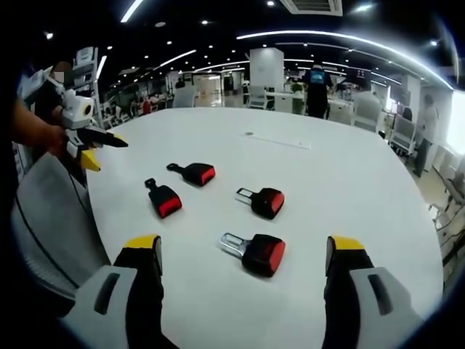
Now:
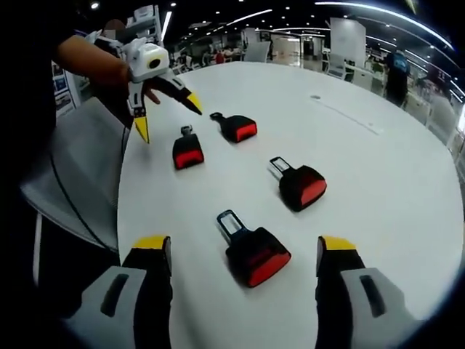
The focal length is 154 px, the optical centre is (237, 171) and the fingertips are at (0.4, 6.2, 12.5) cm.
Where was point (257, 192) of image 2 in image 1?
[236, 216]
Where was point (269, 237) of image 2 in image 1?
[266, 237]
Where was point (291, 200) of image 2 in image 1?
[264, 213]
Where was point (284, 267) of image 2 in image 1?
[283, 254]
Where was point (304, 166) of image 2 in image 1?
[264, 189]
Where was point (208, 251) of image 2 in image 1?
[224, 268]
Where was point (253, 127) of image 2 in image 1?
[212, 170]
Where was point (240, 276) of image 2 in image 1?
[259, 272]
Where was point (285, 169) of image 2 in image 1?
[250, 195]
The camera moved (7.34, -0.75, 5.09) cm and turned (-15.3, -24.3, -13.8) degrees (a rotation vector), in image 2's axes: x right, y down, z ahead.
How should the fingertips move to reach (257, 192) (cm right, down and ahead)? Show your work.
In image 1: (236, 216)
Lens distortion: small
Without the rotation = (236, 216) rotated by (15.3, 24.3, 13.8) degrees = (297, 182)
Parallax in x = 297 - 257 = 40 px
Pixels from centre = 297 - 237 = 60 px
Depth = (focal length * move right - pixels from centre * move ahead) / parallax = (154 * 7.34 - 60 * 5.09) / 40 = (1130.36 - 305.4) / 40 = 824.96 / 40 = 20.6 cm
Right of the camera = (x - centre x) * depth / focal length = (257 - 237) * 20.6 / 154 = 2.7 cm
Down from the camera = (y - centre y) * depth / focal length = (192 - 171) * 20.6 / 154 = 2.8 cm
Offset = (right, down, depth) - fingertips = (2.7, 2.8, 20.6) - (0.4, 6.2, 12.5) = (2.3, -3.4, 8.1) cm
Would closing now pinch that exact spot? no
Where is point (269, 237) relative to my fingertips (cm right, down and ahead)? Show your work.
In image 1: (266, 237)
Lens distortion: small
Without the rotation = (266, 237) rotated by (15.3, 24.3, 13.8) degrees = (323, 212)
Parallax in x = 323 - 269 = 54 px
Pixels from centre = 323 - 237 = 86 px
Depth = (focal length * move right - pixels from centre * move ahead) / parallax = (154 * 7.34 - 86 * 5.09) / 54 = (1130.36 - 437.74) / 54 = 692.62 / 54 = 12.8 cm
Right of the camera ≈ 2.9 cm
Down from the camera ≈ 6.0 cm
Offset = (right, down, depth) - fingertips = (2.9, 6.0, 12.8) - (0.4, 6.2, 12.5) = (2.5, -0.2, 0.3) cm
Would closing now pinch that exact spot? maybe
